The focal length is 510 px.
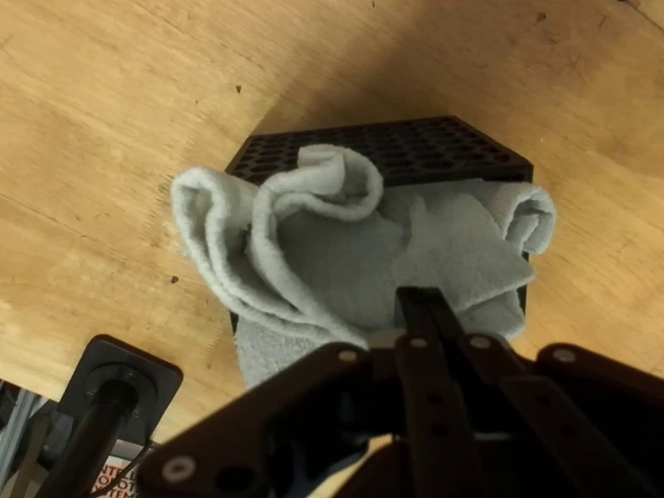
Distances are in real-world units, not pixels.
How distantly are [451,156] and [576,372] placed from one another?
13.4 cm

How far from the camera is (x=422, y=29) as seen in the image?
0.305 meters

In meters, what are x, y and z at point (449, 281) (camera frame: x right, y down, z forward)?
(0.039, 0.011, 0.167)

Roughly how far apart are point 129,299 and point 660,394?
0.345 m

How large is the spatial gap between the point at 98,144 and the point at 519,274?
279 mm

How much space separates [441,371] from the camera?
0.109m

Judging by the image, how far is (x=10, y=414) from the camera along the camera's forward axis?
51.77 inches

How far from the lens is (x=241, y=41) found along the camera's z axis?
306mm

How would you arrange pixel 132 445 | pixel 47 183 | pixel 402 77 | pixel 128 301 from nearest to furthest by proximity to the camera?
pixel 402 77
pixel 47 183
pixel 128 301
pixel 132 445

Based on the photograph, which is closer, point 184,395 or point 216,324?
point 216,324

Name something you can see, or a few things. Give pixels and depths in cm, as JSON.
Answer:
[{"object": "cloth", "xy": [335, 269], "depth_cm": 17.0}]

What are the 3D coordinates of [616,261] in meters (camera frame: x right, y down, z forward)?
(0.207, 0.009, 0.370)

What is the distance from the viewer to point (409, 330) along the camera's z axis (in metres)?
0.138

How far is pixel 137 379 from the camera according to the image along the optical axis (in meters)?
0.387

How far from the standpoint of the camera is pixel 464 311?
16.2 centimetres

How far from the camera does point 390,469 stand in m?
0.088

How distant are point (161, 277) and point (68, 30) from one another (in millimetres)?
167

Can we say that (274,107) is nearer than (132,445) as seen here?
Yes
